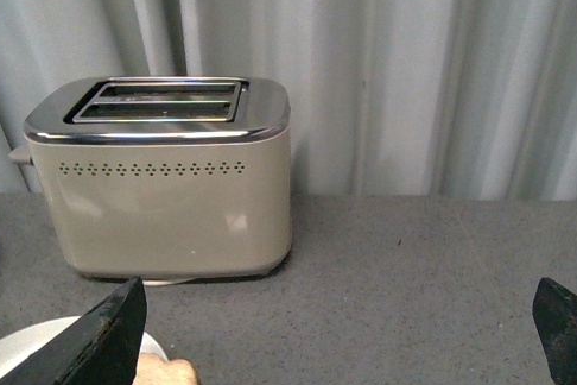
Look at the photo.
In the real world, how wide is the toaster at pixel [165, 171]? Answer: 23.7 cm
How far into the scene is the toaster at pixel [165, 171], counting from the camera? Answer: 43.0 cm
